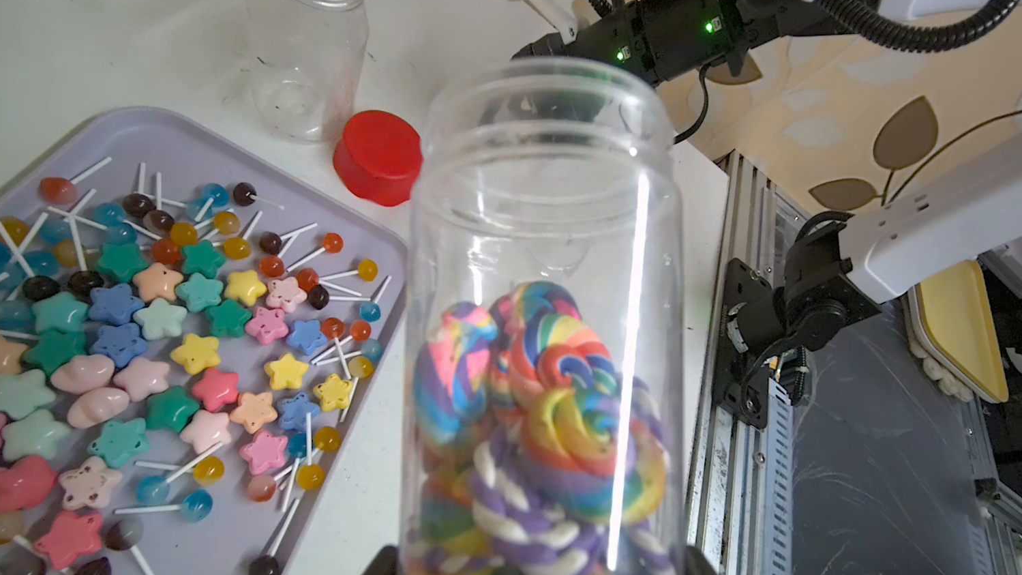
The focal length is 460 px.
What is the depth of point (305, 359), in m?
0.305
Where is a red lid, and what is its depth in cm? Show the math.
Location: (376, 155)
Edge pixels: (362, 198), (395, 116)
Size in pixels = sqrt((395 - 362)^2 + (198 - 116)^2) = 88 px
Actual size ≈ 7.1 cm
Distance from the camera = focal length * actual size / size in pixels = 460 * 7.1 / 88 = 37.1 cm
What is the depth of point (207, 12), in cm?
37.3
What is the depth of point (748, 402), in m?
0.484
